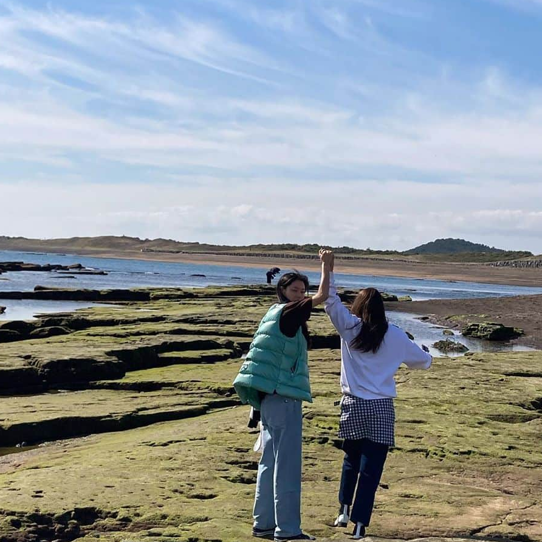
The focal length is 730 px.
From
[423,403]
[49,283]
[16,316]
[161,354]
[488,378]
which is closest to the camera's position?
[423,403]

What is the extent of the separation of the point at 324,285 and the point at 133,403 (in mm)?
7521

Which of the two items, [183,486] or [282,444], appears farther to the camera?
[183,486]

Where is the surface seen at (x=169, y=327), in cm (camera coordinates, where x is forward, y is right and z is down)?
(2270, -316, 176)

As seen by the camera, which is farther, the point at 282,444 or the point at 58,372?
the point at 58,372

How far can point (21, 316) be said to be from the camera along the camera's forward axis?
3230 cm

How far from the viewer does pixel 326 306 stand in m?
6.38

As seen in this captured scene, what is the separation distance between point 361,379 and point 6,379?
10.5 m

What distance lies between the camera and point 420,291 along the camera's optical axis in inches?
2628

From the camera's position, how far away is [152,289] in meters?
45.3

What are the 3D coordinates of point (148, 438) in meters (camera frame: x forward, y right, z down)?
(9.68, -1.61, 2.20)

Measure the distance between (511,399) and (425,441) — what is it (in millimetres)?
3816

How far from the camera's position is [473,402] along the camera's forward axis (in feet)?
39.8

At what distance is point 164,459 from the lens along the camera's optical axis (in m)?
8.35

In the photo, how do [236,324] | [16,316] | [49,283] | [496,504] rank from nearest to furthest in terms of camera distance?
[496,504], [236,324], [16,316], [49,283]

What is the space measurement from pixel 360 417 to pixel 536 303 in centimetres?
4420

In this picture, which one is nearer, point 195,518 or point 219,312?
point 195,518

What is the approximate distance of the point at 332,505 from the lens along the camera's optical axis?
7.05 metres

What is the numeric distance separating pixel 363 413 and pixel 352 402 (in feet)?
0.51

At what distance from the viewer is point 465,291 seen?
6867 centimetres

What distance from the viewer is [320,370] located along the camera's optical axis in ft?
52.9

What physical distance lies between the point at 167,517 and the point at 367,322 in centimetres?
247

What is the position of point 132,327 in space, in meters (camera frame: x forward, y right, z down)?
(22.85, -4.33, 1.76)
